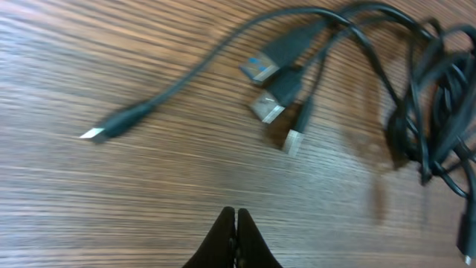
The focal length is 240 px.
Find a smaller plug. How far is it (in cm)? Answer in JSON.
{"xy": [124, 119], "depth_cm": 9.9}
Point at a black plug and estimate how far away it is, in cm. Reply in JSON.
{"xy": [278, 97], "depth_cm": 12.2}
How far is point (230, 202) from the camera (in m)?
0.127
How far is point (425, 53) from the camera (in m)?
0.136
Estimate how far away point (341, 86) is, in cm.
14.2
